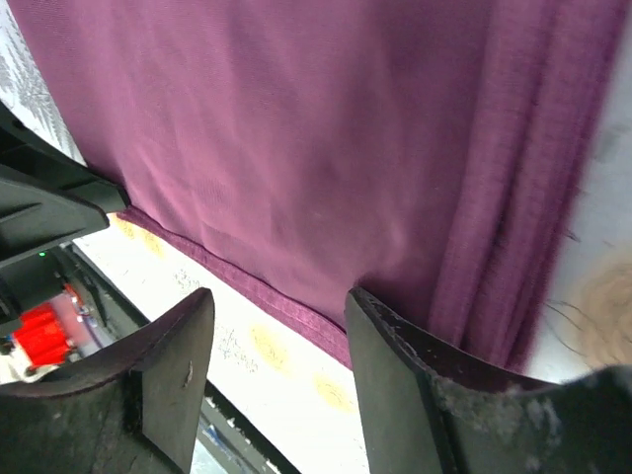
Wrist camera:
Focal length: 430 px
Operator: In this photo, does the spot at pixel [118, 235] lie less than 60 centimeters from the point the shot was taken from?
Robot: Yep.
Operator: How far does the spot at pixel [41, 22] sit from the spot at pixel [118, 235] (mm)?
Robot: Around 154 millimeters.
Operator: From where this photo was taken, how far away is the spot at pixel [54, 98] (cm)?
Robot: The camera is 22.4 centimeters from the spot at pixel [54, 98].
